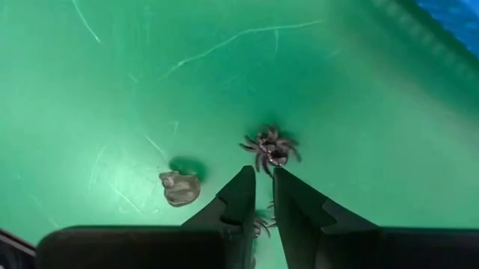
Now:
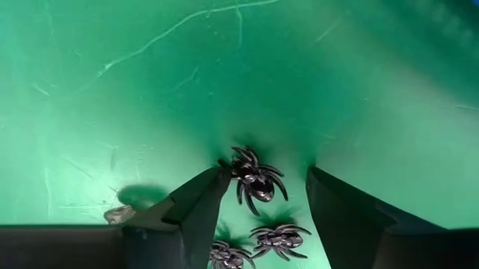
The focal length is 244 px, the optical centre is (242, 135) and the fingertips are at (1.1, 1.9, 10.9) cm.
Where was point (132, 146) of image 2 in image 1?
[187, 124]
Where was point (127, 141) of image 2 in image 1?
[184, 120]
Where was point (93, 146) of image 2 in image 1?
[159, 123]
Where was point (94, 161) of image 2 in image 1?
[158, 134]
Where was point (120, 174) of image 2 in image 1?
[174, 146]
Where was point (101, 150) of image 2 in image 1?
[164, 125]
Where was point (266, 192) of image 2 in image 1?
[281, 158]
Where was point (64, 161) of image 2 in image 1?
[137, 133]
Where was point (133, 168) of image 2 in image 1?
[184, 142]
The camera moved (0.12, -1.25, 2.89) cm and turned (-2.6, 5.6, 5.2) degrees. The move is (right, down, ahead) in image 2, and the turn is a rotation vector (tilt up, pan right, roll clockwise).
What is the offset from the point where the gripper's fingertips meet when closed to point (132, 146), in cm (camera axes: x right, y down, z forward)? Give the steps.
Match in image 1: (187, 124)
Lens distortion: small
With the camera's turn undone = (187, 124) rotated by (2.6, -5.6, -5.2) degrees = (160, 119)
Parallax in x = 160 - 132 = 28 px
Pixels from centre = 160 - 242 = -82 px
Depth = (focal length * move right - pixels from centre * move ahead) / parallax = (244 * 0.12 - (-82) * 2.89) / 28 = (29.28 - (-236.98)) / 28 = 266.26 / 28 = 9.5 cm
Right of the camera = (x - centre x) * depth / focal length = (132 - 242) * 9.5 / 244 = -4.3 cm
Down from the camera = (y - centre y) * depth / focal length = (146 - 135) * 9.5 / 244 = 0.4 cm
Offset = (right, down, depth) - fingertips = (-4.3, 0.4, 9.5) - (1.1, 1.9, 10.9) = (-5.4, -1.5, -1.4) cm
Is that point where the fingertips would close? no
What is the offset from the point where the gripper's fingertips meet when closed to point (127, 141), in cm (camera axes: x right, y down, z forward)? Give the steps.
Match in image 1: (184, 120)
Lens distortion: small
With the camera's turn undone = (184, 120) rotated by (2.6, -5.6, -5.2) degrees = (156, 115)
Parallax in x = 156 - 127 = 29 px
Pixels from centre = 156 - 242 = -86 px
Depth = (focal length * move right - pixels from centre * move ahead) / parallax = (244 * 0.12 - (-86) * 2.89) / 29 = (29.28 - (-248.54)) / 29 = 277.82 / 29 = 9.6 cm
Right of the camera = (x - centre x) * depth / focal length = (127 - 242) * 9.6 / 244 = -4.5 cm
Down from the camera = (y - centre y) * depth / focal length = (141 - 135) * 9.6 / 244 = 0.2 cm
Offset = (right, down, depth) - fingertips = (-4.5, 0.2, 9.6) - (1.1, 1.9, 10.9) = (-5.6, -1.7, -1.3) cm
Is that point where the fingertips would close? no
